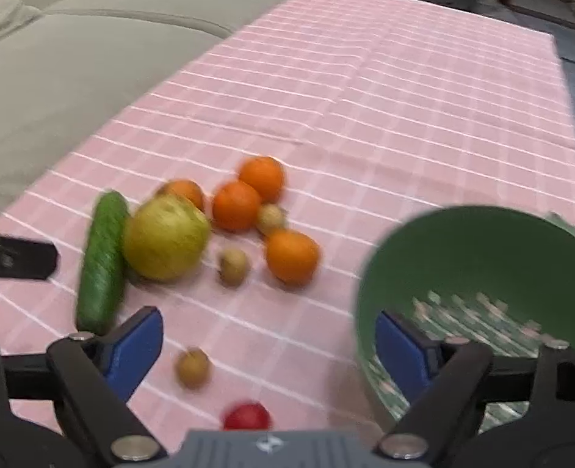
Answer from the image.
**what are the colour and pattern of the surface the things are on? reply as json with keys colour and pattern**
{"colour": "pink", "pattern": "white checked lines"}

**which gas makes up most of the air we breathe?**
nitrogen

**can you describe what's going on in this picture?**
A robot gripper with blue pads is open above a table with a pink checked covering. Several pieces of what look like fruit and vegetables are laid out, including orange round ones, a larger yellow-green one, a long dark green one, small brownish ones and a red one. A dark green container with holes in its base sits on the right.

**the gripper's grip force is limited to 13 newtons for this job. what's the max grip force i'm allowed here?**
The grip force is limited to 13 newtons.

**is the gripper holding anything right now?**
no, nothing

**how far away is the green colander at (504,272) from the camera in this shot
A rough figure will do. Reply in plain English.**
The distance from the camera to the green colander at (504,272) is 12 in.

